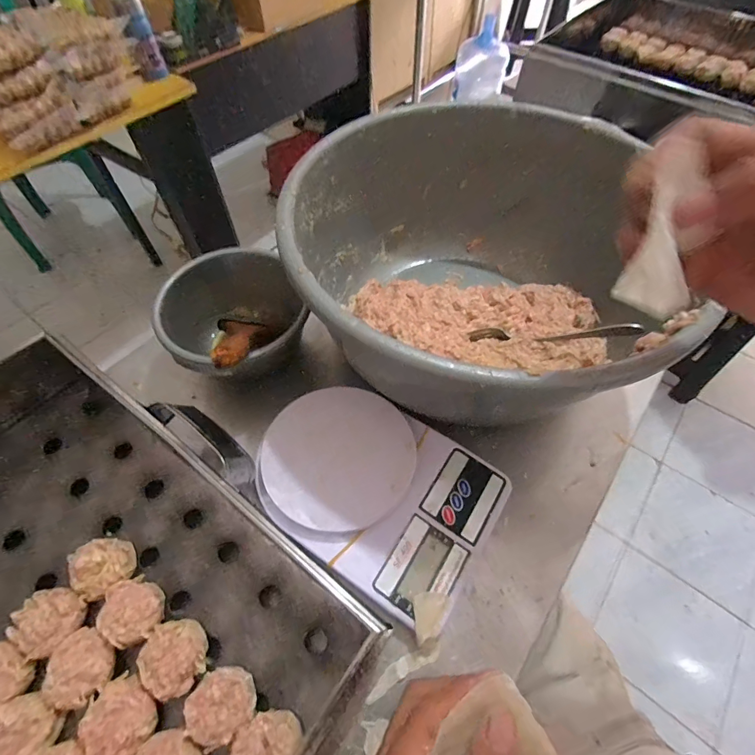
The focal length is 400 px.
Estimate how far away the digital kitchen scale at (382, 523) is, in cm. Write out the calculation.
Opposite edges: (266, 431), (469, 559)
True size ≈ 21.0 cm
Apparent size = √((469 − 266)² + (559 − 431)²) = 240 px
Depth = focal length × true size / apparent size = 400 × 21.0 / 240 = 35.0 cm
